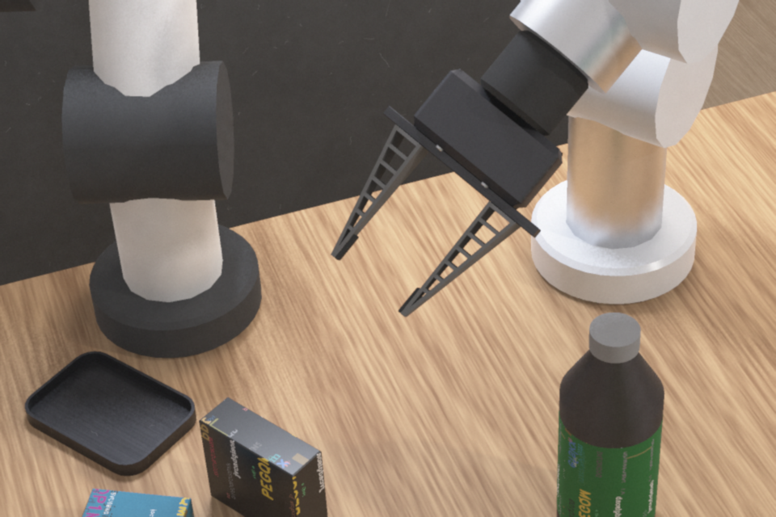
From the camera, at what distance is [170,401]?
1.245 metres

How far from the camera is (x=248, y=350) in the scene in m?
1.286

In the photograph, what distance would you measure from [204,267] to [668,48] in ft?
1.395

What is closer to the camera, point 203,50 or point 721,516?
point 721,516

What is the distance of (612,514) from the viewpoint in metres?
1.097

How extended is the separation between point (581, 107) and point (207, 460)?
35.1 centimetres

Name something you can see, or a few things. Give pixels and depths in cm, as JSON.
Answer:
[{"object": "box", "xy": [260, 465], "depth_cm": 111.1}]

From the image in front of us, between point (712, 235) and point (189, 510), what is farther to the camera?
point (712, 235)

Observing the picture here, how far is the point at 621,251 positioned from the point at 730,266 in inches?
3.70

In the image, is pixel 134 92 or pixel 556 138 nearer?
pixel 134 92

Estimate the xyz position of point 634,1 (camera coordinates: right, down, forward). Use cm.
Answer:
(13.5, -14.1, 97.4)

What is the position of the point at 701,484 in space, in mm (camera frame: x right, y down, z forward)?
(206, 149, 1168)

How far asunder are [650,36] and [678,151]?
1.542 ft

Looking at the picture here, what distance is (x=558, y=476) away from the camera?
1.114 meters

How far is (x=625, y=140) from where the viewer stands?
1237 mm

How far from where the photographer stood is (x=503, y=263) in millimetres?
1347

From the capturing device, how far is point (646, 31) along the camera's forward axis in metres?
0.983

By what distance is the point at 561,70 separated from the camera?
39.24 inches
